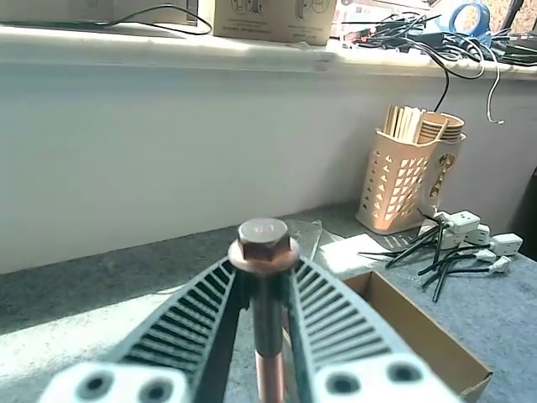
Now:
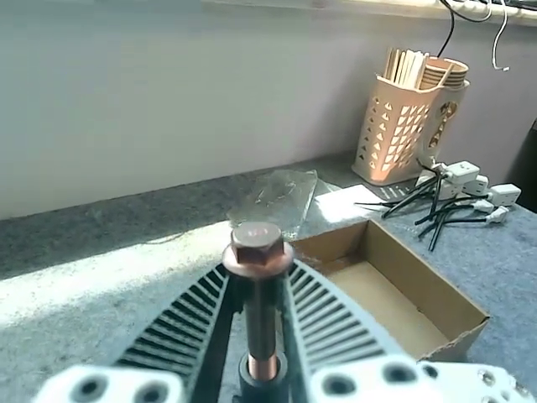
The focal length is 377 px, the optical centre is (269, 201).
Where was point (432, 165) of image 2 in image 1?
[434, 214]
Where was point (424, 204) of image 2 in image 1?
[427, 253]
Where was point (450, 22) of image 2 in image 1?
[445, 79]
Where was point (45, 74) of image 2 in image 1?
[70, 135]
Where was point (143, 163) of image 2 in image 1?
[156, 214]
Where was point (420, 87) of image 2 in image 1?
[418, 141]
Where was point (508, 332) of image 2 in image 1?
[514, 388]
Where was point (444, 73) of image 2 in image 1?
[440, 128]
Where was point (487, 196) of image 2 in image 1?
[489, 245]
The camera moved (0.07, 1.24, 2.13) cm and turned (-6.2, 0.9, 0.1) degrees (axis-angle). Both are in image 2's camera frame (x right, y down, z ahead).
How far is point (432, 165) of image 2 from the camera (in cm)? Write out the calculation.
Match in image 1: (434, 214)
Lens distortion: small
Corrected for the turn = (434, 214) rotated by (6.2, -0.9, -0.1) degrees = (427, 173)
Disparity in y = 173 - 165 = 8 px, too small to triangulate
Estimated depth: about 64.8 cm
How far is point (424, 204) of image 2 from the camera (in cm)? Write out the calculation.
Match in image 1: (427, 253)
Lens distortion: small
Corrected for the turn = (427, 253) rotated by (6.2, -0.9, -0.1) degrees = (419, 211)
Disparity in y = 211 - 204 = 7 px, too small to triangulate
Estimated depth: about 58.0 cm
